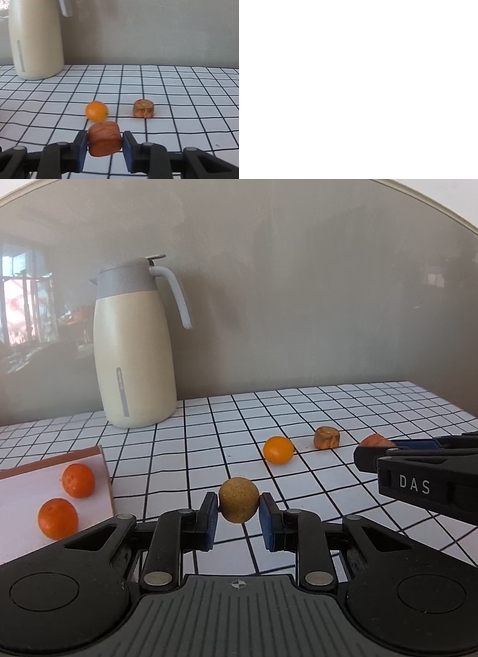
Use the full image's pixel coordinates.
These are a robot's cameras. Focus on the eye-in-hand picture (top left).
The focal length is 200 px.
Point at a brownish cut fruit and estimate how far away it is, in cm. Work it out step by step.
Position in the image: (144, 108)
Endpoints: (132, 108), (154, 108)
Apparent size = 154 - 132 = 22 px
True size ~ 3.4 cm
Distance = focal length * true size / apparent size = 200 * 3.4 / 22 = 30.9 cm
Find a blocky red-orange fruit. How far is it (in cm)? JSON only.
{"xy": [104, 142], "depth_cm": 13.5}
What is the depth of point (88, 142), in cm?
13.5
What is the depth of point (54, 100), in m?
0.382
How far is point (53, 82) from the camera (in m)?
0.453
